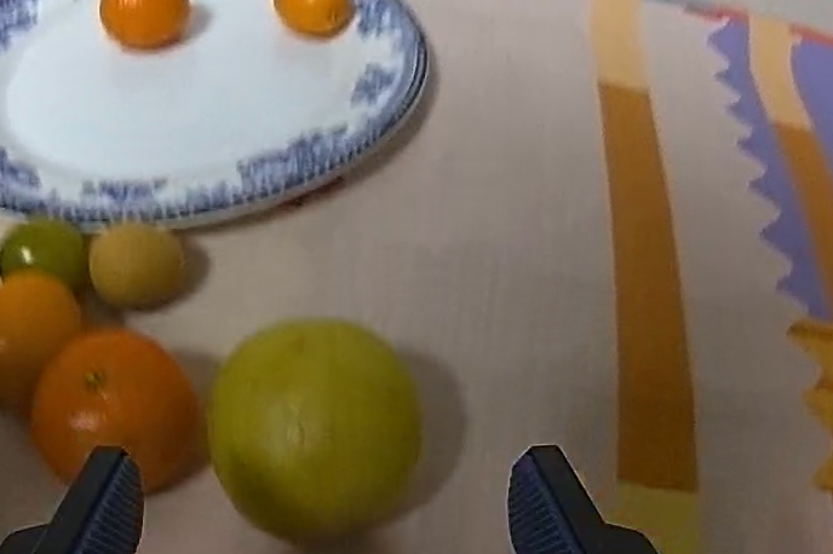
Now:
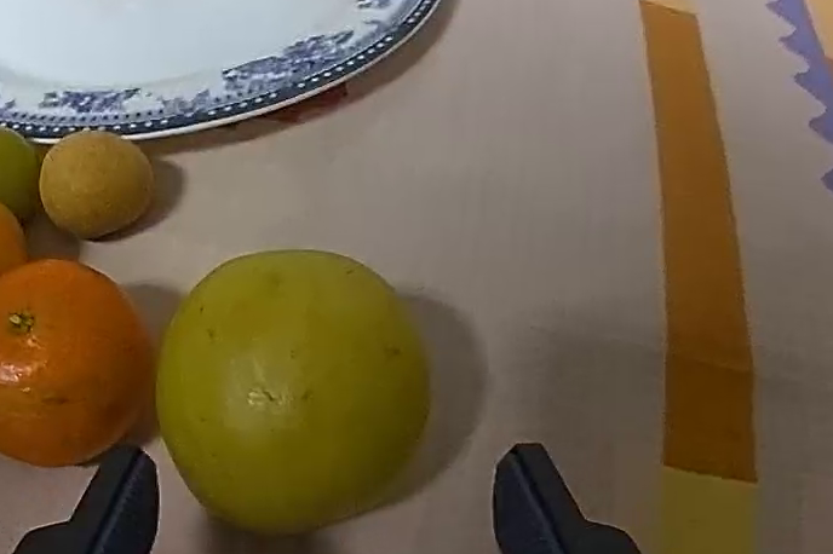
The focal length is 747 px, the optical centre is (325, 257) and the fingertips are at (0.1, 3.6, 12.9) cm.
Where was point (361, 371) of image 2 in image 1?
[371, 413]
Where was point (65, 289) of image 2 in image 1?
[127, 354]
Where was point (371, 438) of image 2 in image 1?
[377, 467]
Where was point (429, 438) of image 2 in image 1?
[420, 470]
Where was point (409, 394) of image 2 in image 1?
[407, 433]
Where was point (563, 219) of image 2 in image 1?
[531, 284]
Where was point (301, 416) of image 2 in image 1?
[326, 447]
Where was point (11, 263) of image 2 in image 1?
[73, 333]
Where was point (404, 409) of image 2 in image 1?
[403, 445]
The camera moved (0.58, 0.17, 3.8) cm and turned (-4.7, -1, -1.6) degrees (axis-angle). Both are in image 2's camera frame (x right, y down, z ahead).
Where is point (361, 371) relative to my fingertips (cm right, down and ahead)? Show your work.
Match in image 1: (371, 413)
Lens distortion: too large to triangulate
Depth by eye ≈ 11.8 cm
Right of the camera = (x - centre x) × depth / focal length = (361 - 325) × 11.8 / 747 = 0.6 cm
Down from the camera = (y - centre y) × depth / focal length = (371 - 257) × 11.8 / 747 = 1.8 cm
Offset = (right, down, depth) - fingertips = (0.6, 1.8, 11.8) - (0.1, 3.6, 12.9) = (0.5, -1.8, -1.1) cm
Between the fingers? no
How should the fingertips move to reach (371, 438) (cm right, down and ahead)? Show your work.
Match in image 1: (377, 467)
Lens distortion: too large to triangulate
Depth by eye ≈ 11.8 cm
Right of the camera = (x - centre x) × depth / focal length = (371 - 325) × 11.8 / 747 = 0.7 cm
Down from the camera = (y - centre y) × depth / focal length = (438 - 257) × 11.8 / 747 = 2.9 cm
Offset = (right, down, depth) - fingertips = (0.7, 2.9, 11.8) - (0.1, 3.6, 12.9) = (0.6, -0.7, -1.1) cm
Between the fingers? yes
